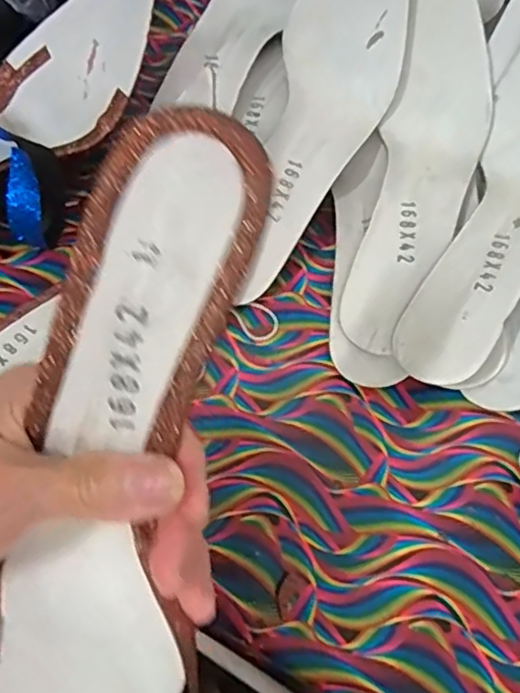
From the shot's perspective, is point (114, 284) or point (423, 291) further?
point (423, 291)

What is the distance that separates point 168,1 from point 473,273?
1.190 ft

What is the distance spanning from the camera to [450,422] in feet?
1.182

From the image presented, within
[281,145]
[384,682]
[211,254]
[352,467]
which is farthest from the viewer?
[281,145]

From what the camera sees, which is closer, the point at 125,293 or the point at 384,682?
the point at 125,293

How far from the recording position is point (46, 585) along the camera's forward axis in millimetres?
234

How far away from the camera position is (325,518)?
338mm

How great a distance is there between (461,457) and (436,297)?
3.65 inches

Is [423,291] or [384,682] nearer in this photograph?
[384,682]

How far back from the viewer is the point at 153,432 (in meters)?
0.209

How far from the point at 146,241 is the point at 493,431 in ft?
0.801

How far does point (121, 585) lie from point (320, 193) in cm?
26.2

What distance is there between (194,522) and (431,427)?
193 millimetres

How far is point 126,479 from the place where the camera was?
206 millimetres

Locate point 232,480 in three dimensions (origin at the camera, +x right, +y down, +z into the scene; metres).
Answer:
(-0.015, 0.075, 0.349)

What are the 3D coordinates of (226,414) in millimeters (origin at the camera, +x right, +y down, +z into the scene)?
(-20, 39, 366)

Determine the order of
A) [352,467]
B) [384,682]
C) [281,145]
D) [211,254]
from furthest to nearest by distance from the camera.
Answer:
1. [281,145]
2. [352,467]
3. [384,682]
4. [211,254]

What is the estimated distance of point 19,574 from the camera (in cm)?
23.3

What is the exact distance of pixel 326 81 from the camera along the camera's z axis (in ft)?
1.343

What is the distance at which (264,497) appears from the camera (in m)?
0.345

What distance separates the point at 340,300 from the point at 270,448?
0.317 ft

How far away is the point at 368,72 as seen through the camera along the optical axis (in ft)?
1.343

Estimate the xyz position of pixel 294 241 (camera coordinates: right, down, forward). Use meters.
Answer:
(0.022, -0.066, 0.392)
